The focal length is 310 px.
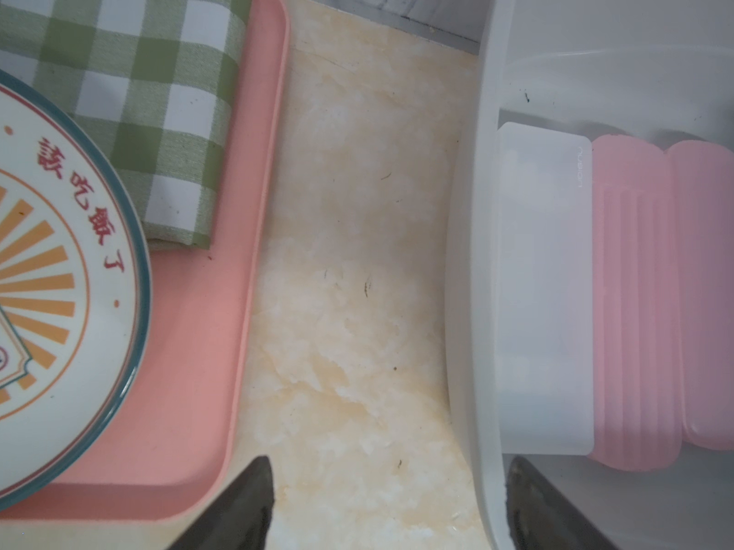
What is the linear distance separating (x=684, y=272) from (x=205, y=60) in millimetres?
343

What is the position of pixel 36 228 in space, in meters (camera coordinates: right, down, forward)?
(-0.164, -0.022, 0.162)

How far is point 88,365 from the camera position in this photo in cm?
15.8

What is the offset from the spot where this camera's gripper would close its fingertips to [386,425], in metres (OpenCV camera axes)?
(0.009, 0.035, 0.098)

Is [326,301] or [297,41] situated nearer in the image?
[326,301]

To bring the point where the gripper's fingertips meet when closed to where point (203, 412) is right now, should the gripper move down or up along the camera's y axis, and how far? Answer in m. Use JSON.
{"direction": "down", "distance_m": 0.019}

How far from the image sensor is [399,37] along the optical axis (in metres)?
0.233

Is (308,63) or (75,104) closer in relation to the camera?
(75,104)

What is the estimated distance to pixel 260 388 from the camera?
0.184m

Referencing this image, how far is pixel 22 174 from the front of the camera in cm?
16.0

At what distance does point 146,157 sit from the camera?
178 mm

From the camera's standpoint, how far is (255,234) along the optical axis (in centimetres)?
19.4

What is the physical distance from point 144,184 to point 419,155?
0.169 metres

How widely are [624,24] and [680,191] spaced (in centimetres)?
11.7

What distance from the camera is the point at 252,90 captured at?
8.16 inches

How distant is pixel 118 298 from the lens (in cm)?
15.9

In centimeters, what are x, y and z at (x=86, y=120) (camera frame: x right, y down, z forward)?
(-15.3, -7.9, 17.9)

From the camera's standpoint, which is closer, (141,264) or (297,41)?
(141,264)

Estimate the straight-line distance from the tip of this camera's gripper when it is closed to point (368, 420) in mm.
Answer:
102

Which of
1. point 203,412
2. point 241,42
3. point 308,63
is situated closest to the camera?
point 203,412

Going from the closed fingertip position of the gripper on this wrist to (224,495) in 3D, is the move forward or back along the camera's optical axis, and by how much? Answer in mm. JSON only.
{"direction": "back", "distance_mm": 18}

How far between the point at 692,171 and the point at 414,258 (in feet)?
0.734

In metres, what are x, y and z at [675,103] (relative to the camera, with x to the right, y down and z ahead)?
(0.243, -0.126, 0.238)

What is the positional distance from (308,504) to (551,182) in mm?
244

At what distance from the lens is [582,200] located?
204 millimetres

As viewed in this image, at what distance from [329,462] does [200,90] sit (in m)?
0.217

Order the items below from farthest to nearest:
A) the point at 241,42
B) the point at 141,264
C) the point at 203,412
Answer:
the point at 241,42, the point at 203,412, the point at 141,264
